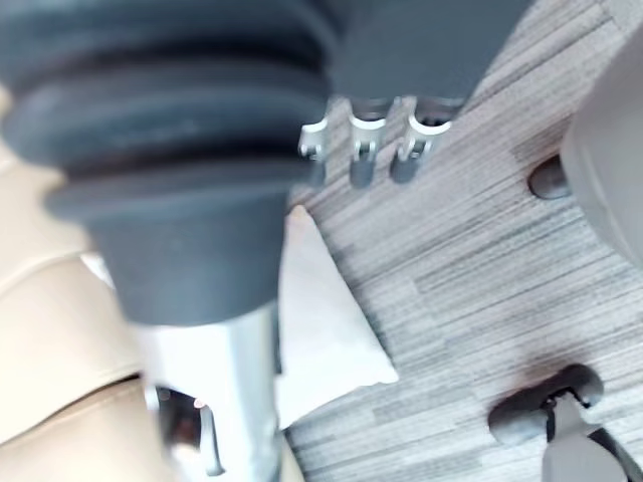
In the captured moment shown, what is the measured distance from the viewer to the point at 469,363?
52.9cm

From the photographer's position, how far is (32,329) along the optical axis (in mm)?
406

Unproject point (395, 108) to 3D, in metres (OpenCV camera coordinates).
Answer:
(0.159, -0.278, 0.585)

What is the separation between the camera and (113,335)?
16.84 inches

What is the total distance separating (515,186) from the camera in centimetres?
50.1

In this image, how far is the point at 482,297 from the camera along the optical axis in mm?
521

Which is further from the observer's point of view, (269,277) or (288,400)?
(288,400)

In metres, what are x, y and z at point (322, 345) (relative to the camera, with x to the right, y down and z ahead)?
(0.014, 0.154, 0.495)

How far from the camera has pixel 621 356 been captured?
1.453ft

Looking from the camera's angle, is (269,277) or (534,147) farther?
(534,147)

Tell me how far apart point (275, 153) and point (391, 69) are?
0.109 ft

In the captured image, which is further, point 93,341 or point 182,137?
point 93,341

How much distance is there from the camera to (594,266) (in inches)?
18.11

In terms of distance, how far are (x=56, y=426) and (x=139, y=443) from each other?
10.8 cm

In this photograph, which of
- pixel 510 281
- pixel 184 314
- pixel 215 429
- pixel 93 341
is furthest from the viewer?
pixel 510 281

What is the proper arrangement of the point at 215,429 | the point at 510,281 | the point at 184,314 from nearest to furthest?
the point at 184,314
the point at 215,429
the point at 510,281

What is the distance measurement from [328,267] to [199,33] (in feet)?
1.83

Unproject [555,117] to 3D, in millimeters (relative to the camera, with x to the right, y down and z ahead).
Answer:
(386, -214, 477)

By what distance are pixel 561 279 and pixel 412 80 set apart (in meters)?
0.55

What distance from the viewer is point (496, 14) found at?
2.54 inches

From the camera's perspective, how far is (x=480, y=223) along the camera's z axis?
0.52 m

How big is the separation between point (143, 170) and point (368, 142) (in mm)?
102

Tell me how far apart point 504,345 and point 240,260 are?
1.861 ft
